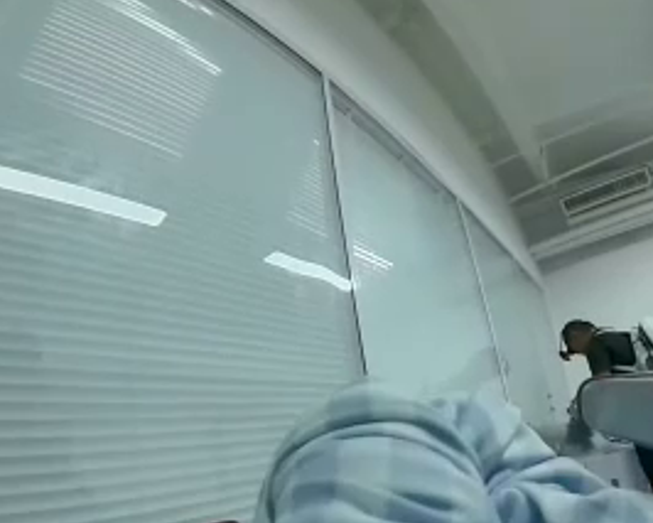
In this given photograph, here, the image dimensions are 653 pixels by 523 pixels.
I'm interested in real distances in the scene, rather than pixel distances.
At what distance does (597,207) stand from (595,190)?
210 mm

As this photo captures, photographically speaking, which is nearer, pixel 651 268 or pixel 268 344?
pixel 268 344

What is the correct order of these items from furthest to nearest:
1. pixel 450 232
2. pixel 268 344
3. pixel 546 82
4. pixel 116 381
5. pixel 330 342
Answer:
pixel 546 82
pixel 450 232
pixel 330 342
pixel 268 344
pixel 116 381

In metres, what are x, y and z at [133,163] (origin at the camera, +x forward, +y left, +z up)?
(0.688, 0.346, 0.188)

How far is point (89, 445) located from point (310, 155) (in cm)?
93.4

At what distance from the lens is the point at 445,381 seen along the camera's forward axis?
1.21 meters

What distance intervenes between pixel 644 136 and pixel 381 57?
3162mm

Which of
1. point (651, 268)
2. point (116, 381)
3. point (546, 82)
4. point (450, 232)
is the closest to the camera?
point (116, 381)

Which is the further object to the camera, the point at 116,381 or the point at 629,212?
the point at 629,212

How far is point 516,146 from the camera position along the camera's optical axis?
137.90 inches

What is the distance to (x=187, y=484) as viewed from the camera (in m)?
0.48

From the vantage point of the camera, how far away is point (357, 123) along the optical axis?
153.8cm

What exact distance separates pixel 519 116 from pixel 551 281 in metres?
2.16

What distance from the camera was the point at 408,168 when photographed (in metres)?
1.80

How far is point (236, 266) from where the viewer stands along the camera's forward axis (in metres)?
0.77

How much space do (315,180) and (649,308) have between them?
13.990ft

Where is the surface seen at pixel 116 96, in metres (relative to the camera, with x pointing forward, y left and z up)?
(0.717, 0.404, 0.331)

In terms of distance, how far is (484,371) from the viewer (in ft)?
5.04

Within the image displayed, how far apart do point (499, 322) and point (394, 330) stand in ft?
4.01

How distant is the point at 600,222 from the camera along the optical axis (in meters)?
3.67

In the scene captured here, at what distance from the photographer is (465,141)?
126.86 inches

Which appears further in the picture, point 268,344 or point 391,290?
point 391,290

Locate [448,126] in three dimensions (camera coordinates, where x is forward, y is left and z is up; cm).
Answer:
(290.5, -90.2, 110.2)
